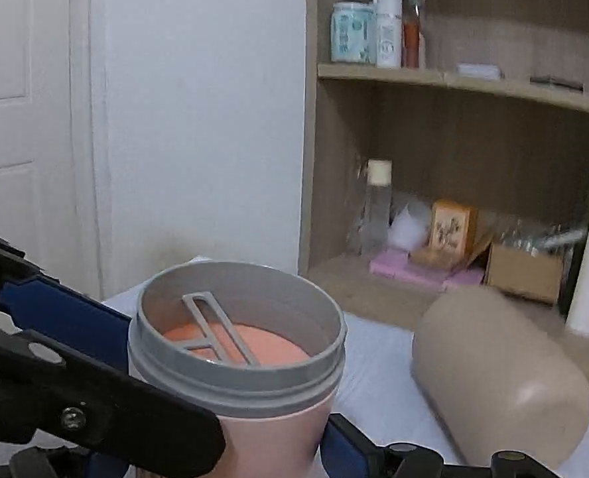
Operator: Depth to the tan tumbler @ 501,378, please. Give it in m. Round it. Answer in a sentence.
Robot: The tan tumbler @ 501,378 lies at roughly 0.22 m from the camera.
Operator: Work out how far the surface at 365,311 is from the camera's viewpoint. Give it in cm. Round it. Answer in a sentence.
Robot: The distance from the camera to the surface at 365,311 is 68 cm.
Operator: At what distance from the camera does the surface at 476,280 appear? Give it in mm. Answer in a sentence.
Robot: Measured from the camera, the surface at 476,280 is 729 mm away.
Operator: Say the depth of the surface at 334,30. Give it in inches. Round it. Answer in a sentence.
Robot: Measured from the camera, the surface at 334,30 is 26 in away.
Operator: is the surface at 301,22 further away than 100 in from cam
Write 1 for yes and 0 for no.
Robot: 0
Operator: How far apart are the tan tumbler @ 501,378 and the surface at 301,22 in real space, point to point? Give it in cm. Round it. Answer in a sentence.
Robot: The direct distance between the tan tumbler @ 501,378 and the surface at 301,22 works out to 98 cm.
